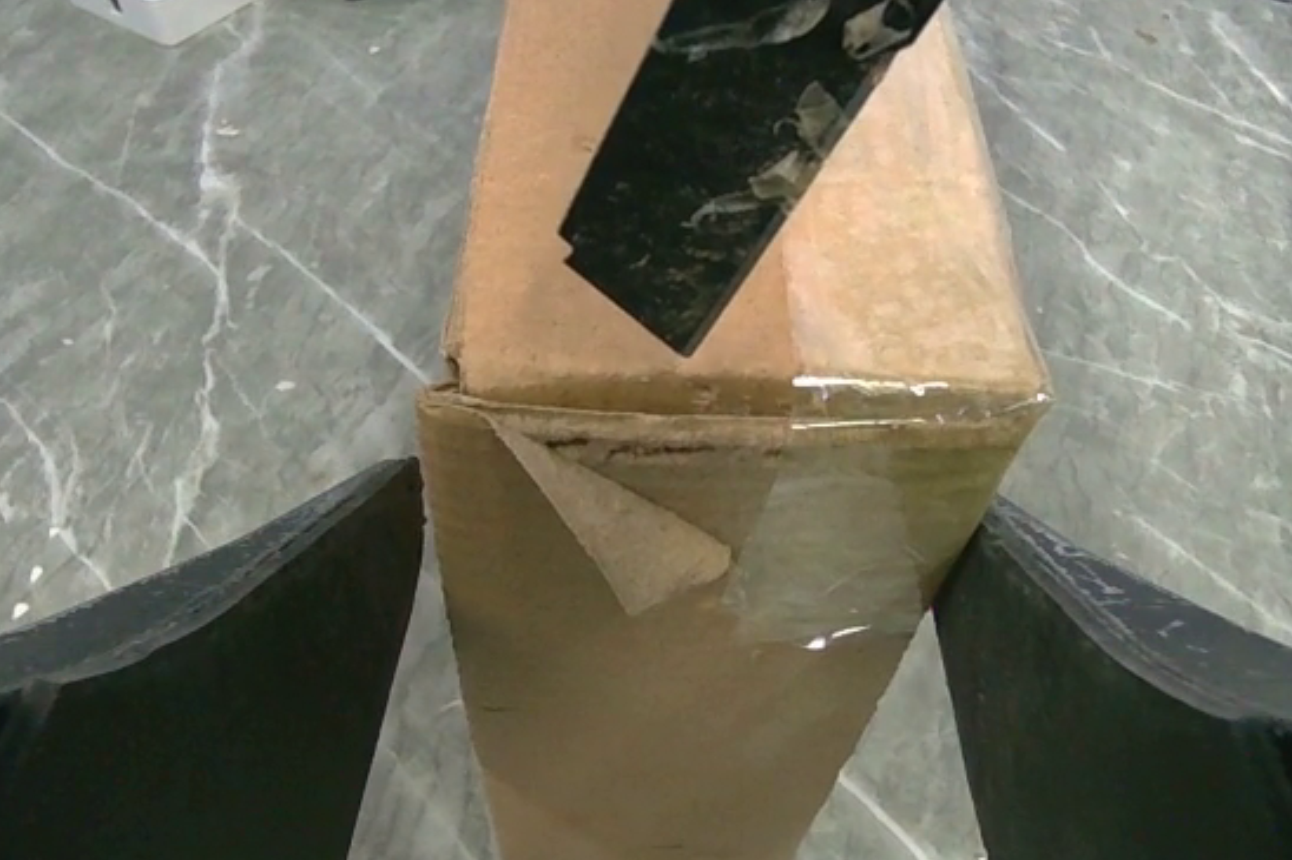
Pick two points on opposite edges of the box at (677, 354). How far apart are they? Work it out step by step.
True span ≈ 5.7 cm
Endpoints: (454, 308), (1029, 428)
Span in pixels = √((1029 − 454)² + (428 − 308)²) = 587 px
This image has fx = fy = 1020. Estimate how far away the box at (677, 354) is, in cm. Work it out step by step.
Distance = focal length × true span / span in pixels = 1020 × 5.7 / 587 = 9.9 cm
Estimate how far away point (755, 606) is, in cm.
12.3
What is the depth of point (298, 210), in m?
0.38
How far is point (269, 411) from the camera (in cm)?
31.6
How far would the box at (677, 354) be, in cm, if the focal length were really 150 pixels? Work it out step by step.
Distance = focal length × true span / span in pixels = 150 × 5.7 / 587 = 1.5 cm
